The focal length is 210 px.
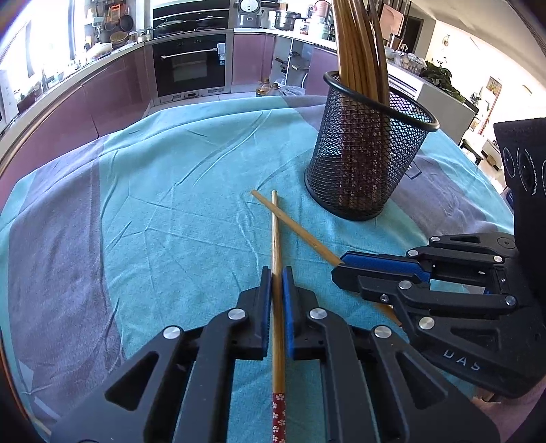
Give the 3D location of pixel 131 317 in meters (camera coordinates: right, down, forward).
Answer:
(-0.083, 0.056, 0.091)

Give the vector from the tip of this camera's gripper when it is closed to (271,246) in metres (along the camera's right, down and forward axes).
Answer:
(-0.002, -0.018, 0.000)

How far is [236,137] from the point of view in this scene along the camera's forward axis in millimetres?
196

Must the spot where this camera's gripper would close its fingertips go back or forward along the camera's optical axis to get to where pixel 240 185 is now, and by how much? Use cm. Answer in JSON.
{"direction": "forward", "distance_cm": 2.9}

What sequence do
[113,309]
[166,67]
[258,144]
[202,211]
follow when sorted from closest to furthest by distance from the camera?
[113,309] < [202,211] < [258,144] < [166,67]

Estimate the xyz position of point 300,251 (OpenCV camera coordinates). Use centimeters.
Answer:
(1.6, 2.0, 13.2)

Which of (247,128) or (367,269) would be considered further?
(247,128)

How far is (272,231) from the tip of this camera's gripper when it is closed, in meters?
0.03

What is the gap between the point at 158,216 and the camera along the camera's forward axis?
134 millimetres

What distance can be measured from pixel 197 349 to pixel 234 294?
2.02 inches

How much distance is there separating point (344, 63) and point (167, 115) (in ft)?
0.67

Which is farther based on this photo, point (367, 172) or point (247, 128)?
point (247, 128)

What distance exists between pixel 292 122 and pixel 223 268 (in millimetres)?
185

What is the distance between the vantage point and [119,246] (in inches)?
4.53

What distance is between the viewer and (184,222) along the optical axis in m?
0.13

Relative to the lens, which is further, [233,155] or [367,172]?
[233,155]

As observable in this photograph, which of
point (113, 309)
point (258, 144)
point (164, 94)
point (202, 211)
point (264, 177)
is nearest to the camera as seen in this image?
point (113, 309)

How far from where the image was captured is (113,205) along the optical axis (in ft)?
0.43

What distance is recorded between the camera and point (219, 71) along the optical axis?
5.548 ft

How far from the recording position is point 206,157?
175 mm

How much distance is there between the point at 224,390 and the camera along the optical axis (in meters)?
0.04

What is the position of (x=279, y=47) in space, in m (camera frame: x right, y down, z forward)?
(0.046, -1.504, 1.366)

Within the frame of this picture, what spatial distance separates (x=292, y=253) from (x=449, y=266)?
0.327ft

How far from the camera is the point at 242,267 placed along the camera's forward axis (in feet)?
0.40

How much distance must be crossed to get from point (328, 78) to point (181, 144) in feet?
0.47

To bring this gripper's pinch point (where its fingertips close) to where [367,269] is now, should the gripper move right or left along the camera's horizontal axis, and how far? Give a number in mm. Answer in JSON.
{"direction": "right", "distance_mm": 50}
